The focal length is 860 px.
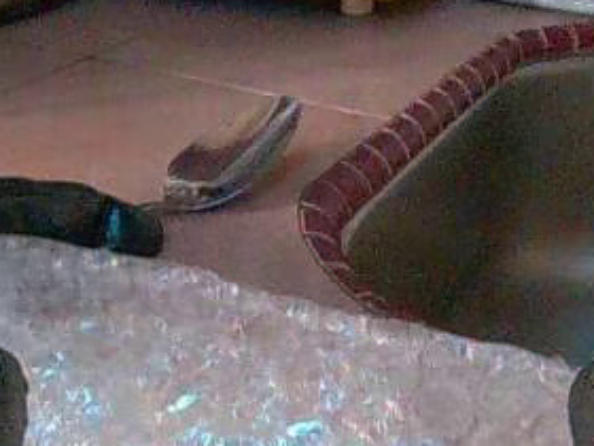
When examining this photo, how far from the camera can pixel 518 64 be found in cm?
48.9

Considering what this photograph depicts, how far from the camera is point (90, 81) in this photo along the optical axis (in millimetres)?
434

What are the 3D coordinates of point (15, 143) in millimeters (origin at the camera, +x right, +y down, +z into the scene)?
(-122, -35, 367)

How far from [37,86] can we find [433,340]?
1.078ft

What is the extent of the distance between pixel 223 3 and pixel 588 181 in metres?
0.244

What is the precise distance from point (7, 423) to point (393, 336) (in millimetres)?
81

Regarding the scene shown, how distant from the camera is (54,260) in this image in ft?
0.594

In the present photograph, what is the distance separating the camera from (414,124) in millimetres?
395

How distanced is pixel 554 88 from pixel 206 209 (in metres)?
0.265

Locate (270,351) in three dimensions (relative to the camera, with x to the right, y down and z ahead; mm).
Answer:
(-5, 24, 157)

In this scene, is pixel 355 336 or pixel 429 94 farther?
pixel 429 94

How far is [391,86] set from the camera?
43.0 centimetres

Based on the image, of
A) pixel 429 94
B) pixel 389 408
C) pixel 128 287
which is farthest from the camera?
pixel 429 94

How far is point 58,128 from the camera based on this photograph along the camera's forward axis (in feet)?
1.251

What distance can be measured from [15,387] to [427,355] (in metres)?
0.080

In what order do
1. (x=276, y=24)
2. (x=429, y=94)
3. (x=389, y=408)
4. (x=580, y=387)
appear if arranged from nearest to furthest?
(x=580, y=387) < (x=389, y=408) < (x=429, y=94) < (x=276, y=24)

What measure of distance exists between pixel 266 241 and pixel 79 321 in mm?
132

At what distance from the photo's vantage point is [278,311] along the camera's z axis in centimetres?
16.1

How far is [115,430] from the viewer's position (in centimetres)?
15.5

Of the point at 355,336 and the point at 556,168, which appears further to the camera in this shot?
the point at 556,168

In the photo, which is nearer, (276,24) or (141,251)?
(141,251)

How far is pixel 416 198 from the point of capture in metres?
0.393

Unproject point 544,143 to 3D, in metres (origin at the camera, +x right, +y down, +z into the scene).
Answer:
(0.140, -0.044, 0.509)
